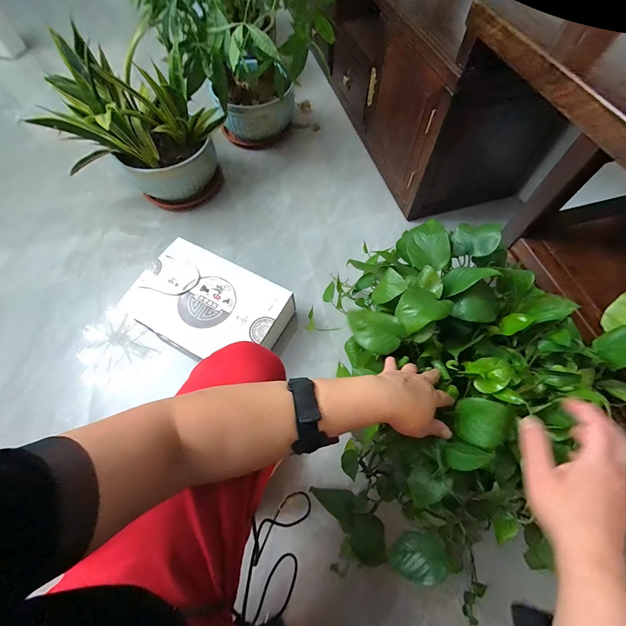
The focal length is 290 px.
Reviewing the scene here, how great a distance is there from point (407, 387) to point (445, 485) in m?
0.159

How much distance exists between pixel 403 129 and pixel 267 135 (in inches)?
20.92

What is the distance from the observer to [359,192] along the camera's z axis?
1.086 m

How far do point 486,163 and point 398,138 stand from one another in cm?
27.6

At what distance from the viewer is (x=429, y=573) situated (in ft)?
1.289

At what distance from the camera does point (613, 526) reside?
9.46 inches

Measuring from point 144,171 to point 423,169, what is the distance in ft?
2.830

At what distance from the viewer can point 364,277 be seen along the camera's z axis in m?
0.633

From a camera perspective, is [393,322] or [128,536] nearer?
[128,536]

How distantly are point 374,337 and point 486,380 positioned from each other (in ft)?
0.541

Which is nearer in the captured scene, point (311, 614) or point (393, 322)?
point (393, 322)

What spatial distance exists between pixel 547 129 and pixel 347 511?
41.44 inches

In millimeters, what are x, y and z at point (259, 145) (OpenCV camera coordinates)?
(-215, -678, 1175)

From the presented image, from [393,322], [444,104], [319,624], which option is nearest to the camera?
[393,322]

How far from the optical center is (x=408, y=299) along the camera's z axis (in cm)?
43.7

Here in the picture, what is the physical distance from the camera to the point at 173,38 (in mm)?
794

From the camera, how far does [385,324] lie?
17.49 inches

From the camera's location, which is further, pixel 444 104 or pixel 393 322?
pixel 444 104

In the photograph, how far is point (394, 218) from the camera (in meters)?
1.057

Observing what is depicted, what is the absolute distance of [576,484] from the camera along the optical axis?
0.850 feet

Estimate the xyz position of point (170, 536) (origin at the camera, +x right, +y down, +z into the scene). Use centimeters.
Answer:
(-15.5, 24.2, 31.5)

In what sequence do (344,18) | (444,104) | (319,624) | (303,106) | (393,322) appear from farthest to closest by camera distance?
1. (303,106)
2. (344,18)
3. (444,104)
4. (319,624)
5. (393,322)

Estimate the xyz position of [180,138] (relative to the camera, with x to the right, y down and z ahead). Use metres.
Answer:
(-0.405, -0.535, 0.893)
